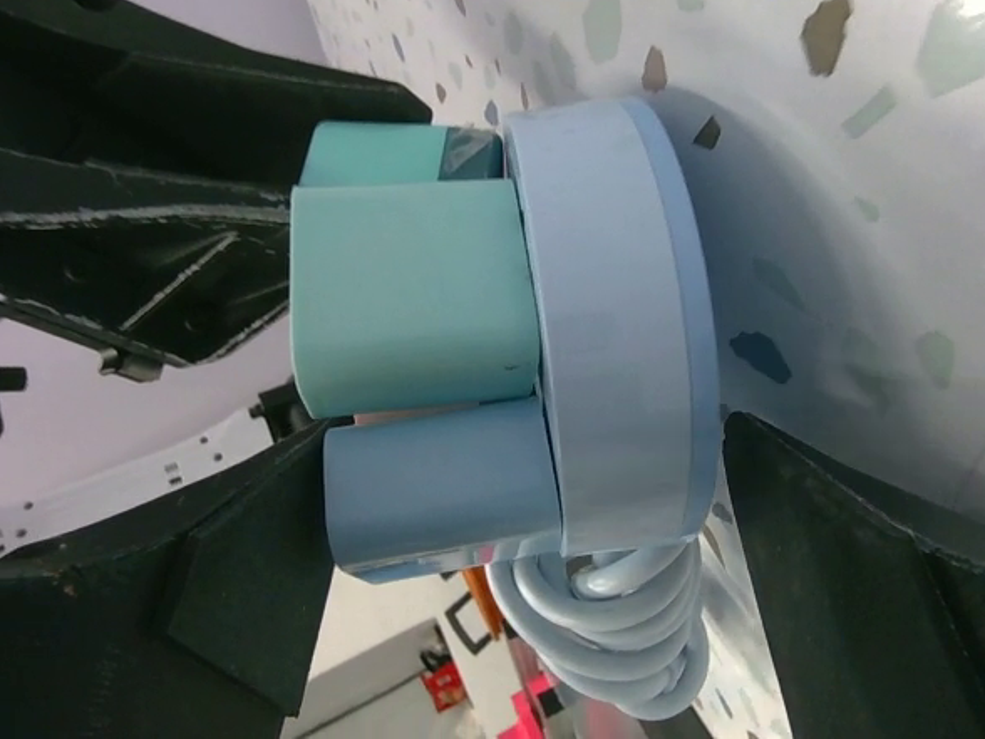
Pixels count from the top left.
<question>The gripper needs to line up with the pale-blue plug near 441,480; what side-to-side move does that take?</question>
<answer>0.016 m left.</answer>
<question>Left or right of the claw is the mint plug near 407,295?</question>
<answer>Left.</answer>
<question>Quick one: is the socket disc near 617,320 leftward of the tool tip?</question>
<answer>No.</answer>
